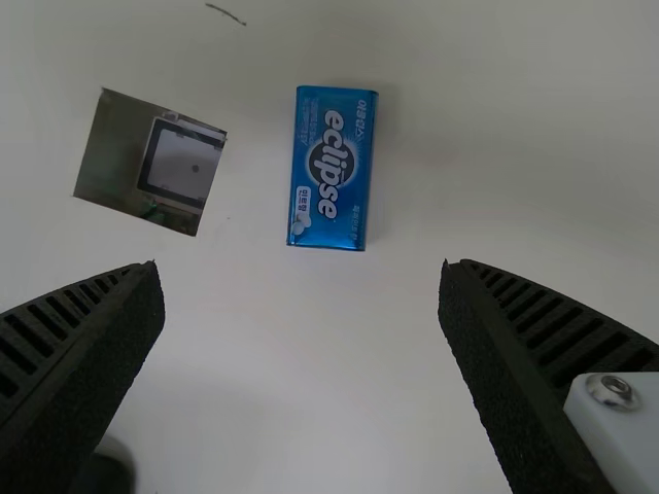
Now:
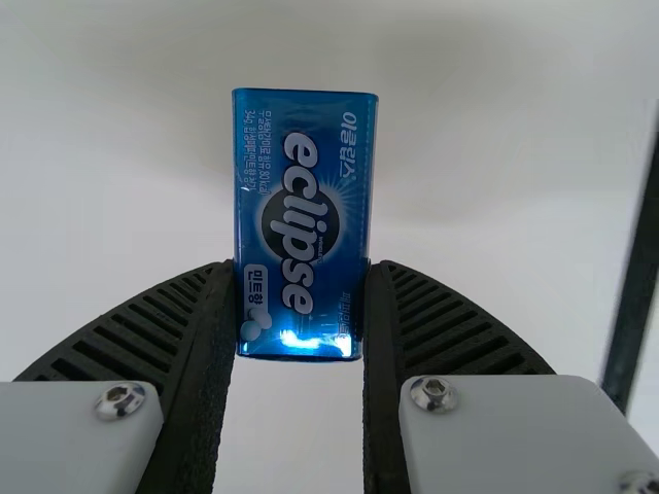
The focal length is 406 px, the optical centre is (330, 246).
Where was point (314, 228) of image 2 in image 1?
moved
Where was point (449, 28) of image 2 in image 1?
out of view
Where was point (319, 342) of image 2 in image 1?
moved
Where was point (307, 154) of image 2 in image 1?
moved
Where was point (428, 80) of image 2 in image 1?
out of view
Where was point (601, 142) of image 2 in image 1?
out of view
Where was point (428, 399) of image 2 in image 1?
on the gripper
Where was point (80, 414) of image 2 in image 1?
out of view
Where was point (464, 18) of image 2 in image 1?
out of view
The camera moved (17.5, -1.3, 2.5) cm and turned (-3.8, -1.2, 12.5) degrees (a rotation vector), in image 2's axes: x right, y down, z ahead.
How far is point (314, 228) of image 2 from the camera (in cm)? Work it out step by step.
Match in image 1: it moved, so can't triangulate
Depth by eye ≈ 10.6 cm
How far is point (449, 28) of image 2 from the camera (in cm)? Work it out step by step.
Match in image 1: out of view, so can't triangulate
Depth by eye ≈ 17.8 cm
